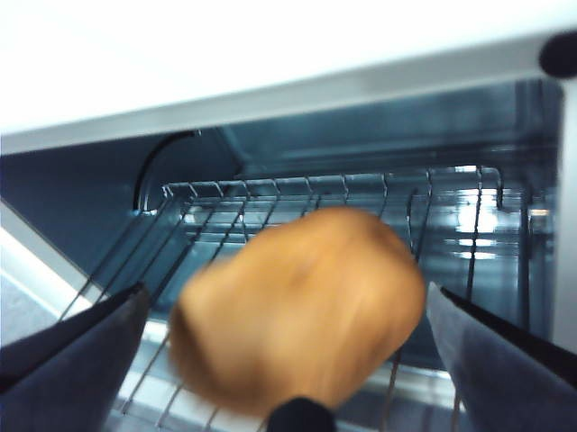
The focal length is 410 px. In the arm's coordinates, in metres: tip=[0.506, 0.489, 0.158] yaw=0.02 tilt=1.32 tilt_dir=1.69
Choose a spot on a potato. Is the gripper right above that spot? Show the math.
Potato: at (298, 305)
Where the gripper would land: (295, 292)
Gap right in the image ≈ 0.006 m
Gap up in the image ≈ -0.018 m
Image right, in the arm's axes = (cos(yaw), sin(yaw)) = (cos(0.02), sin(0.02)) = (1.000, 0.020)
Image up, in the arm's axes = (-sin(yaw), cos(yaw)) = (-0.020, 1.000)
Move = gap right × image right + gap up × image up = 0.006 × (1.000, 0.020) + (-0.018) × (-0.020, 1.000) = (0.006, -0.018) m
New position = tip + move = (0.506, 0.489) + (0.006, -0.018) = (0.512, 0.471) m
Distance to move = √(0.006² + (-0.018)²) = 0.019 m
Lined up (within 0.02 m)? 0.019 < 0.02, so yes
